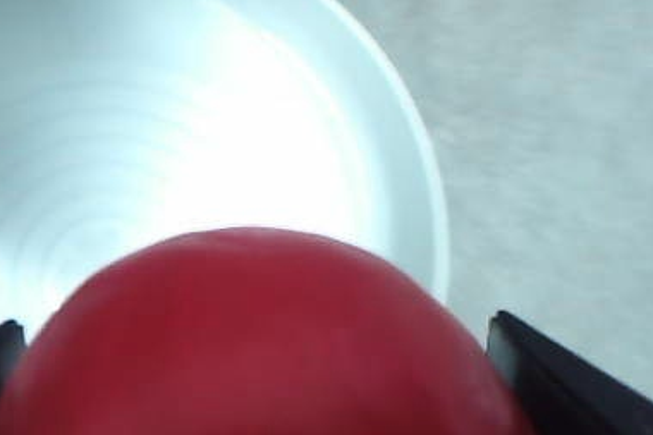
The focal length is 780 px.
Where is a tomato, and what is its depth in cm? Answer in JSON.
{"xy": [244, 394], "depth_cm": 8.1}
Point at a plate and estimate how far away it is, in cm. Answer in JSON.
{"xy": [38, 93], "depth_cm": 19.7}
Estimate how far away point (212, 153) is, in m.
0.212
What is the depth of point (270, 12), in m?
0.205
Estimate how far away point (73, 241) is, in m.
0.204
